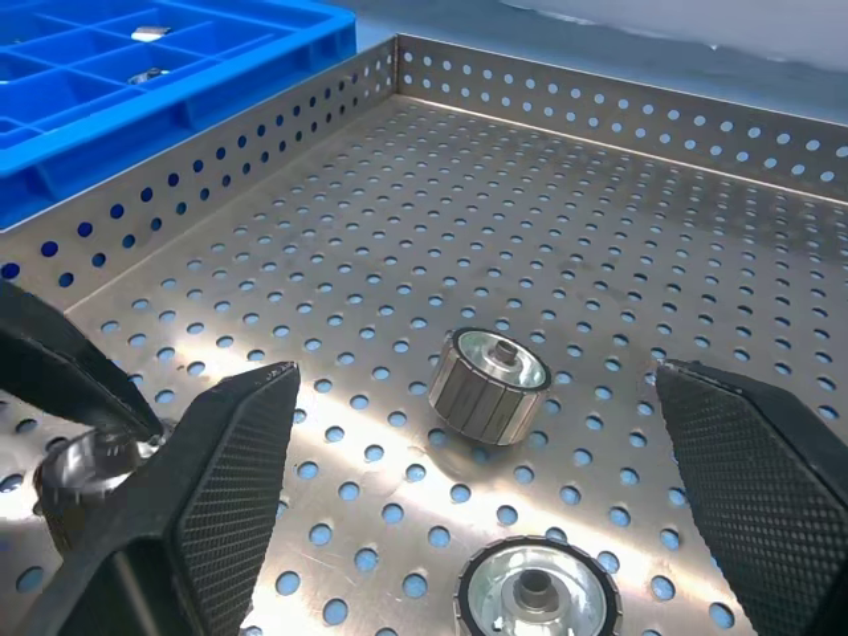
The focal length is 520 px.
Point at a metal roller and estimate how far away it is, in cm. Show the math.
Location: (490, 384)
Edges: (439, 365), (535, 409)
Size in the image = sqrt((535 - 439)^2 + (409 - 365)^2) = 106 px
Real size: about 3.4 cm
Distance = focal length * real size / size in the image = 520 * 3.4 / 106 = 16.7 cm
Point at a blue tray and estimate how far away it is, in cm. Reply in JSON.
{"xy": [77, 125], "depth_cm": 22.5}
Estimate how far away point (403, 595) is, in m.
0.149
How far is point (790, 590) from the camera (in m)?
0.065
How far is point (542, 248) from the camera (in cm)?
27.8
